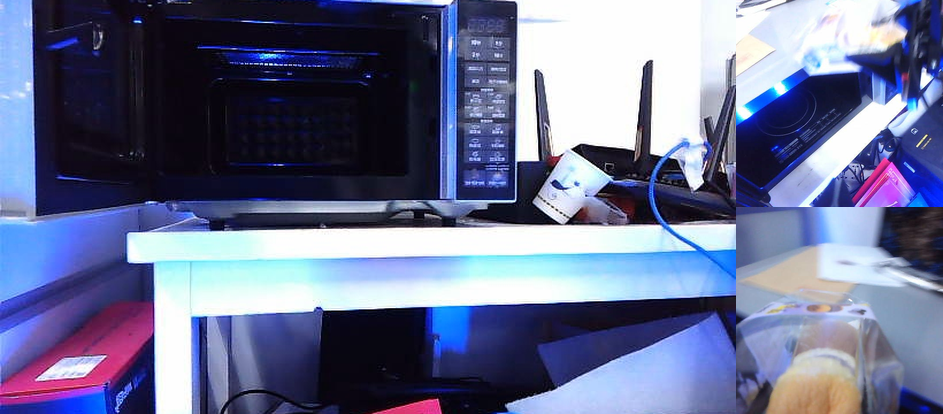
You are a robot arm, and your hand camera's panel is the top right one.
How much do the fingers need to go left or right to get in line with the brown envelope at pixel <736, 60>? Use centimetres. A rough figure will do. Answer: Best guess: 19 centimetres to the left.
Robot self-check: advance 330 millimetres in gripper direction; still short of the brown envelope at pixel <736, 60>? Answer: No.
